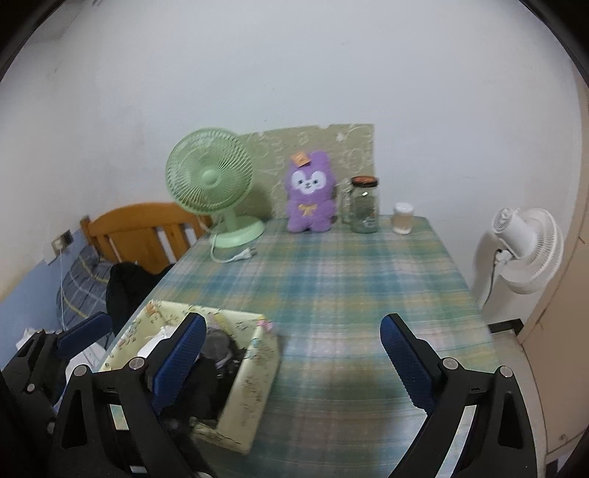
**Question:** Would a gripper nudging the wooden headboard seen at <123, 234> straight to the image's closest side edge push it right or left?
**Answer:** left

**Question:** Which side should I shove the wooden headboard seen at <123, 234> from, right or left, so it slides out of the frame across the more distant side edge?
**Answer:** left

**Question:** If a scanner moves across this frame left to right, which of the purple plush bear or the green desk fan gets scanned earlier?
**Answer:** the green desk fan

